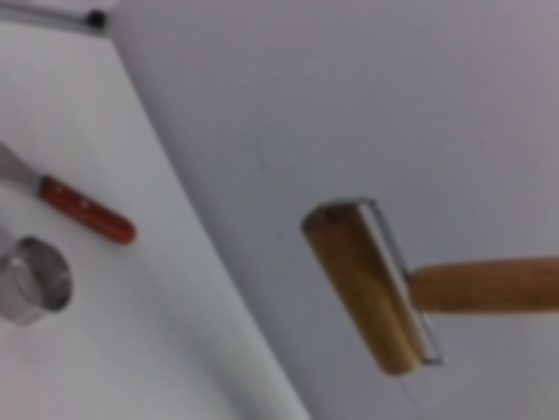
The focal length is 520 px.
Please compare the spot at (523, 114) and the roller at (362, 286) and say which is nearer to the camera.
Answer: Going with the roller at (362, 286).
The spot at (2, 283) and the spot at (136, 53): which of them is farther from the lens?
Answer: The spot at (136, 53) is farther.
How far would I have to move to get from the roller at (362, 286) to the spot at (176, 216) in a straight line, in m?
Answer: About 0.433m apart.
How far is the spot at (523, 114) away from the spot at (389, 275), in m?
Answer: Around 0.472m.
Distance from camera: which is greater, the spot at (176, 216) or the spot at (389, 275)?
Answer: The spot at (176, 216) is the more distant one.
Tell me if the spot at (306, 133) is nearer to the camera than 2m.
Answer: yes
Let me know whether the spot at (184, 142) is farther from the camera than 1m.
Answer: no
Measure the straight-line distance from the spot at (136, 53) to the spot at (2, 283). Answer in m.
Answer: My estimate is 0.470m.
